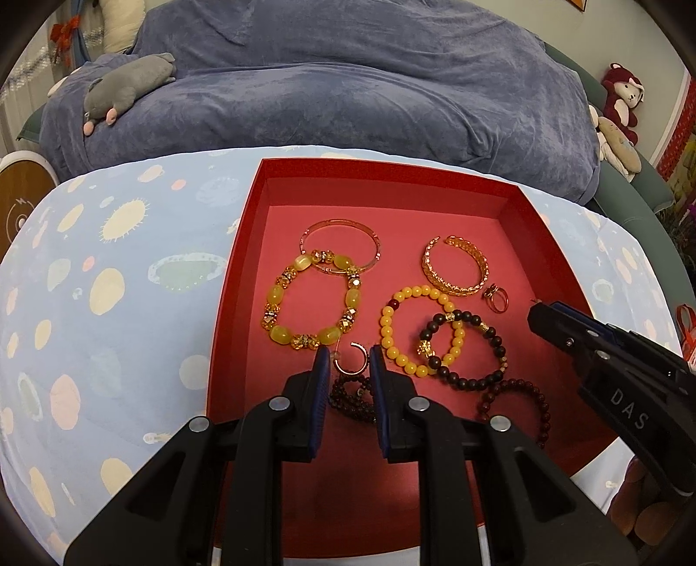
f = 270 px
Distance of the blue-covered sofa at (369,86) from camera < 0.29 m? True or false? False.
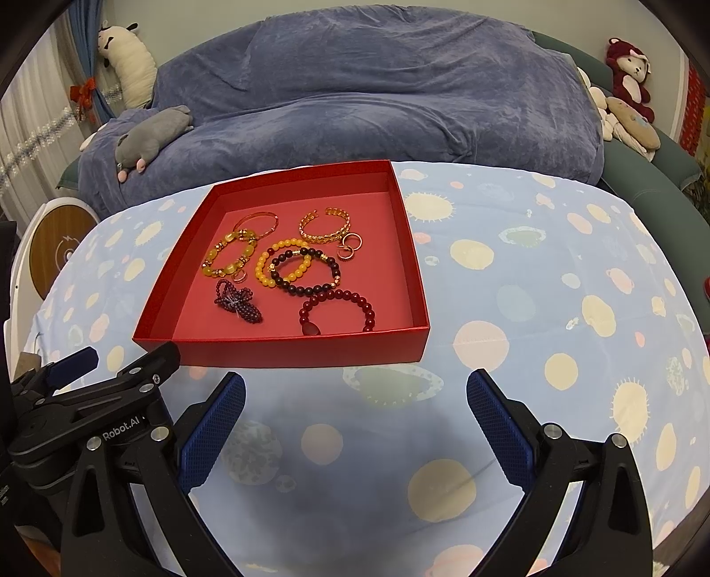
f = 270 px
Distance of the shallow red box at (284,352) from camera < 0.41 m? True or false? True.
